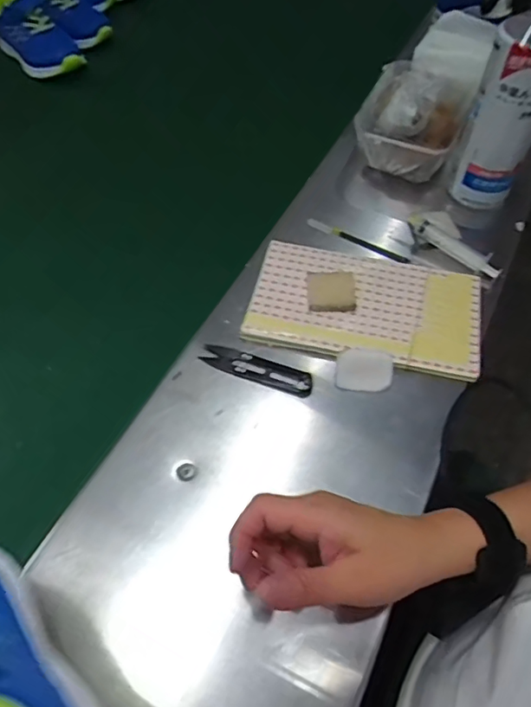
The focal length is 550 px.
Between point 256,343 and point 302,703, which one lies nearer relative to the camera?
point 302,703

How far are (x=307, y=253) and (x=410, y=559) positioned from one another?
0.322m

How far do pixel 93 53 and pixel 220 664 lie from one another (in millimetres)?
822

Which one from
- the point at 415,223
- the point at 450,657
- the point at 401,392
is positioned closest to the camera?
the point at 450,657

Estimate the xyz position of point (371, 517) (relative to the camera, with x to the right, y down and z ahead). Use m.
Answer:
(0.065, 0.101, 0.332)

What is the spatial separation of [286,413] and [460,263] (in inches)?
9.81

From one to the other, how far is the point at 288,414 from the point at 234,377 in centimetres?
5.9

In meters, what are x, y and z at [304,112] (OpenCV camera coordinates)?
(0.082, -0.505, 1.143)

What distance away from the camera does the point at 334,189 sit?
26.72 inches

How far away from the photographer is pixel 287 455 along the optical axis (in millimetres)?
435

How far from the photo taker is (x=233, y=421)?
1.490 feet

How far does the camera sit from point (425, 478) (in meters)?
0.423

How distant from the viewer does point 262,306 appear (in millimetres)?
510

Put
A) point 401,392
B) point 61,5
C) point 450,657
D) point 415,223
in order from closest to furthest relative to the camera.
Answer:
point 450,657 < point 401,392 < point 415,223 < point 61,5

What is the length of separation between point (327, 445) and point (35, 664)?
248 millimetres

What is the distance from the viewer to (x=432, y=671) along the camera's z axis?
1.244 ft

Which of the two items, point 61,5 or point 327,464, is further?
point 61,5

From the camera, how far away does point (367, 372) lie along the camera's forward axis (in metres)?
0.474

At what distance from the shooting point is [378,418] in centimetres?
45.5

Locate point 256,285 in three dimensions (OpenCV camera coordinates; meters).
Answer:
(-0.008, -0.066, 0.529)

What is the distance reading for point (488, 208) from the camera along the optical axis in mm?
597

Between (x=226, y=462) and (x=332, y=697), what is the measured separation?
175mm
